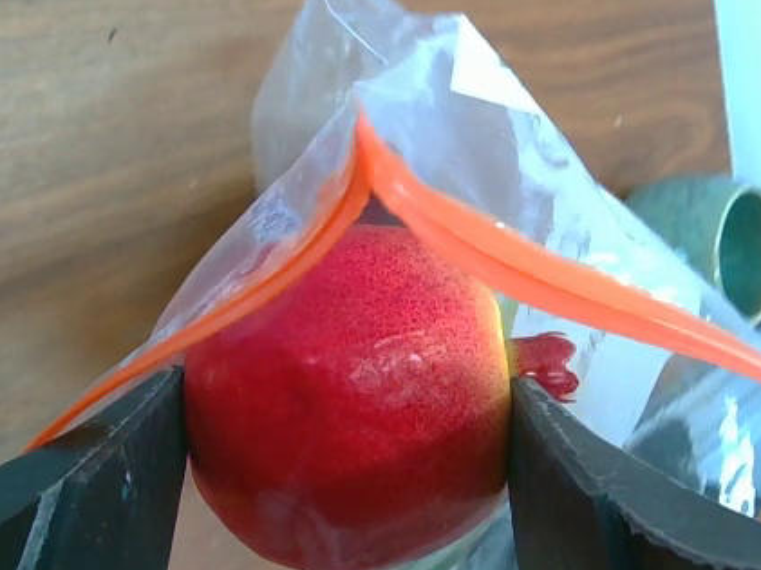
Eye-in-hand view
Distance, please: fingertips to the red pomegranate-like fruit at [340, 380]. Looks like 3.0 centimeters.
